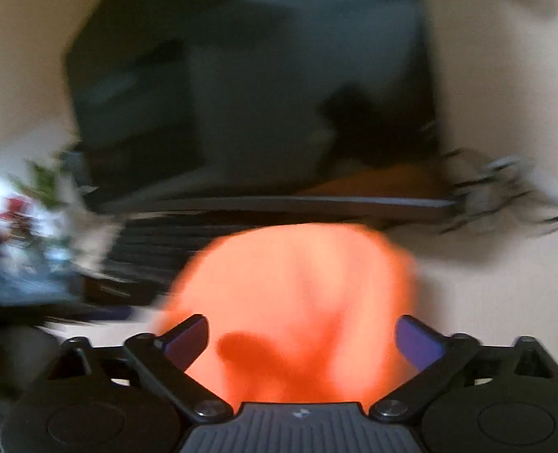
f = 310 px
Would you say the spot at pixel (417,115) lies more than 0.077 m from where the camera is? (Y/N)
Y.
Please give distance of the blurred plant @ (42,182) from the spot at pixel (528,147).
About 1.289 m.
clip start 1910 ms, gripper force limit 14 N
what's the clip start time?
1910 ms
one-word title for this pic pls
Gripper
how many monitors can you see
There is one monitor.
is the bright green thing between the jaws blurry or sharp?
It's blurry, but it's bright orange rather than green.
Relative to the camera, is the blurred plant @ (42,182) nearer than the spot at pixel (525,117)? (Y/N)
N.
